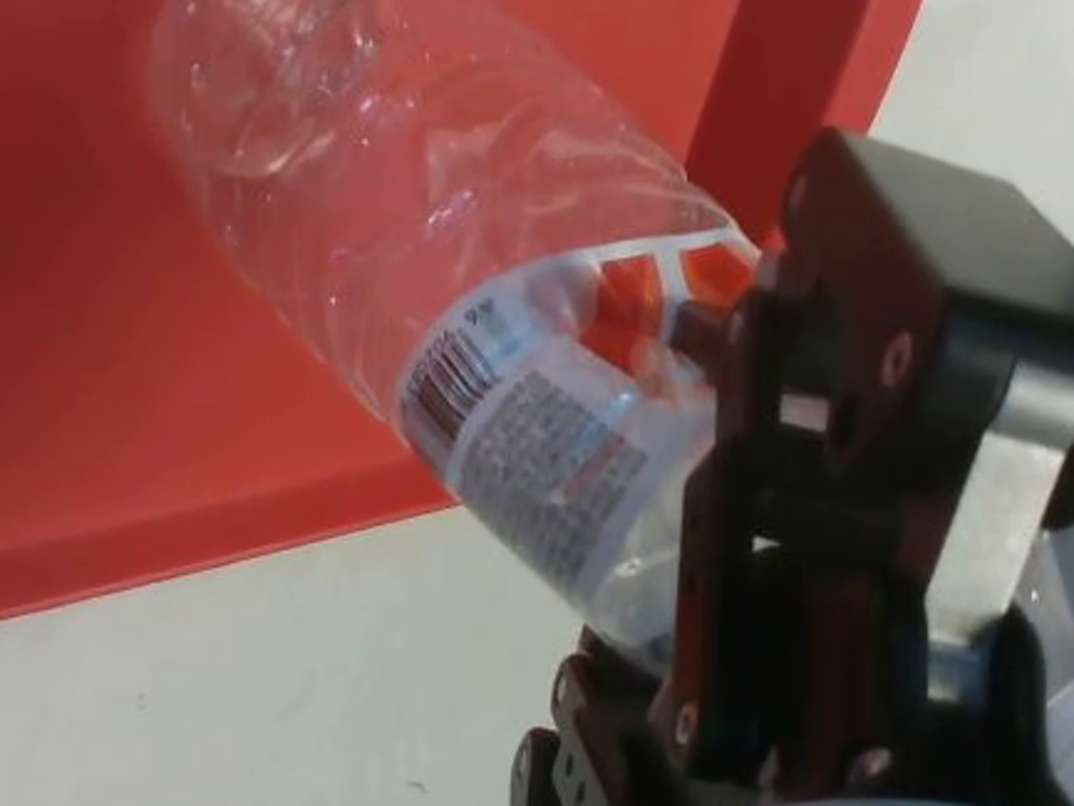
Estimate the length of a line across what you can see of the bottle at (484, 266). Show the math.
True span ~ 6.1 cm
Endpoints: (355, 393), (631, 122)
Span in pixels = sqrt((631 - 355)**2 + (393 - 122)**2) = 387 px
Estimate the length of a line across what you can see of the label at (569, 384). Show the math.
True span ~ 5.0 cm
Endpoints: (475, 512), (677, 239)
Span in pixels = sqrt((677 - 475)**2 + (512 - 239)**2) = 340 px
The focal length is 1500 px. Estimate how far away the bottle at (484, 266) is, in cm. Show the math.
Depth = focal length * true span / span in pixels = 1500 * 6.1 / 387 = 23.6 cm
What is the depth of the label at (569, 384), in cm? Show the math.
Depth = focal length * true span / span in pixels = 1500 * 5.0 / 340 = 22.1 cm
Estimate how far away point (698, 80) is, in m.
0.399
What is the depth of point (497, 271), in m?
0.224
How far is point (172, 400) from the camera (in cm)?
36.5
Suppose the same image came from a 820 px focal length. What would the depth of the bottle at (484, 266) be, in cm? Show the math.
Depth = focal length * true span / span in pixels = 820 * 6.1 / 387 = 12.9 cm
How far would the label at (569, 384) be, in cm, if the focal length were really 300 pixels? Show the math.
Depth = focal length * true span / span in pixels = 300 * 5.0 / 340 = 4.4 cm
